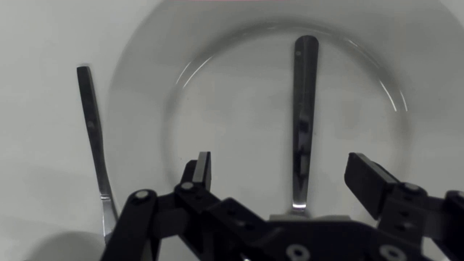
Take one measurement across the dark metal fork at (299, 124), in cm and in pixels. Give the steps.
True size: about 1.5 cm
Endpoints: (292, 124), (313, 125)
Size in pixels = sqrt((313 - 292)^2 + (125 - 124)^2) = 21 px
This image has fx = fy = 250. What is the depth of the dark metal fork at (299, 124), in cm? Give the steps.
Distance = focal length * true size / size in pixels = 250 * 1.5 / 21 = 17.9 cm
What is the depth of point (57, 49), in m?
0.210
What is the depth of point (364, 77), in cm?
17.2
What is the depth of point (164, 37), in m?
0.183
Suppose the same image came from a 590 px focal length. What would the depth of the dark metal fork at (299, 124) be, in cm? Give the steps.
Distance = focal length * true size / size in pixels = 590 * 1.5 / 21 = 42.1 cm
